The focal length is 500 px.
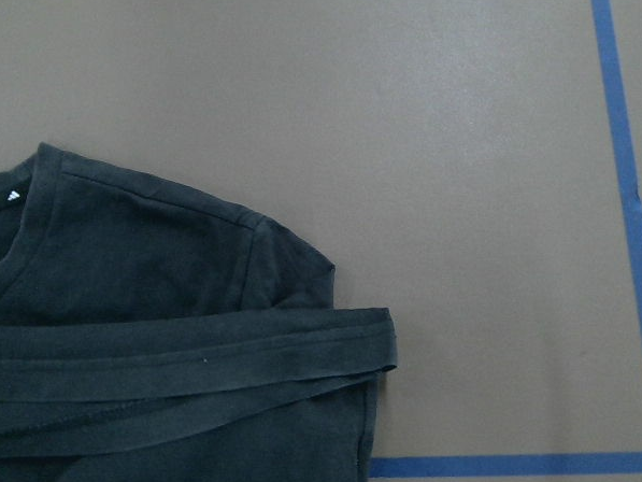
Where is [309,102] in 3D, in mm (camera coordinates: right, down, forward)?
(-7, -82, 293)

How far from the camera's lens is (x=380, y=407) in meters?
0.26

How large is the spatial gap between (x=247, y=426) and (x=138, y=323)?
80 millimetres

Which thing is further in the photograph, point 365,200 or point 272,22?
point 272,22

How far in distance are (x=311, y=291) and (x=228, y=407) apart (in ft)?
0.24

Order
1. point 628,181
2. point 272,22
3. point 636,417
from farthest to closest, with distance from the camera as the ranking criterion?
1. point 272,22
2. point 628,181
3. point 636,417

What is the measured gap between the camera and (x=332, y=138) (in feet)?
0.94

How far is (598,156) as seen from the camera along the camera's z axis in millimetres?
268

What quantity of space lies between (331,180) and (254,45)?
99mm

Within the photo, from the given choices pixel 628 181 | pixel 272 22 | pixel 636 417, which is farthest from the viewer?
pixel 272 22

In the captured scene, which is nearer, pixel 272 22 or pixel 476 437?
pixel 476 437

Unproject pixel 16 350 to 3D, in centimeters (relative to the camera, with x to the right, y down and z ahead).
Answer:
(-16.6, 6.0, 27.1)

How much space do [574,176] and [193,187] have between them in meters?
0.21

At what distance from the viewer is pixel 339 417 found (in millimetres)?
251

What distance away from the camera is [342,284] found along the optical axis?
27.2 cm

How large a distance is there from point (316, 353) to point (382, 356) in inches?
1.33

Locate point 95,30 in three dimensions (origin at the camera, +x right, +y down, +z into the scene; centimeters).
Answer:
(-14.5, -13.5, 31.9)

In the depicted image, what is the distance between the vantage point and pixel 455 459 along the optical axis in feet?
0.81

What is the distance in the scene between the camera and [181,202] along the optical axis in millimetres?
284

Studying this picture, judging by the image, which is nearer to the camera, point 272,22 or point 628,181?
point 628,181

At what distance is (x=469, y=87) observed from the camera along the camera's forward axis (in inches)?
11.17

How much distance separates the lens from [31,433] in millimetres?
259

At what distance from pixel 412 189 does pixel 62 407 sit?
219 millimetres
